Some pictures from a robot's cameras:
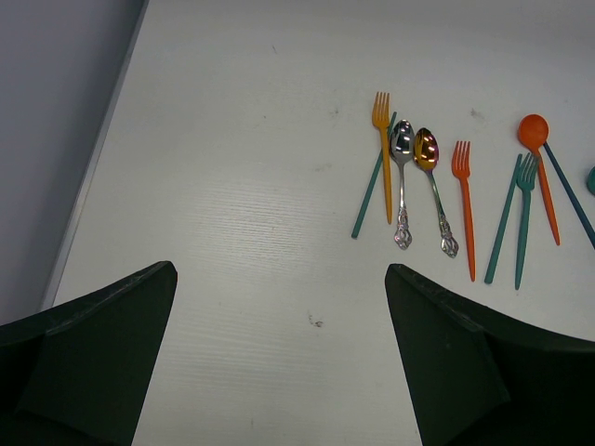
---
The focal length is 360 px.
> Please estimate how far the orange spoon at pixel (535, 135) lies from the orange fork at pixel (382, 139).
200 mm
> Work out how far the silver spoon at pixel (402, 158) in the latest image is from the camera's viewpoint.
450 mm
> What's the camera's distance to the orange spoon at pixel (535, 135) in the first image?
466 mm
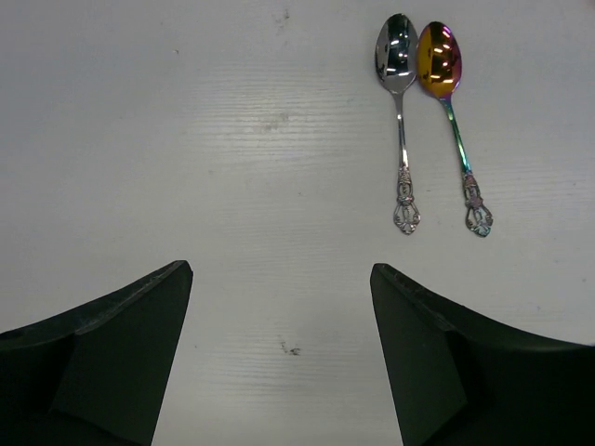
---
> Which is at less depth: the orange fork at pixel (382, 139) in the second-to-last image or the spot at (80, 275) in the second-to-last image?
the spot at (80, 275) in the second-to-last image
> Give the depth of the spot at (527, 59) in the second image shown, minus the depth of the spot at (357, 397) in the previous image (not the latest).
-97 mm
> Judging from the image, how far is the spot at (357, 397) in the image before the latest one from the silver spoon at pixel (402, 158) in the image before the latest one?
281 mm
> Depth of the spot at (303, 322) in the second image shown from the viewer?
297 mm
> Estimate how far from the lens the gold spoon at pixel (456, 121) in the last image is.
281 mm
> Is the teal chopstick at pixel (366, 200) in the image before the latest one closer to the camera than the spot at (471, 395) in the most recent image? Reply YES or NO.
NO
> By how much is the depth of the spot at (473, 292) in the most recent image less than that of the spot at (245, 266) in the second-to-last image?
124 mm
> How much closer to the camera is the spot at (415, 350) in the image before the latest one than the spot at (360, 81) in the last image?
172 mm
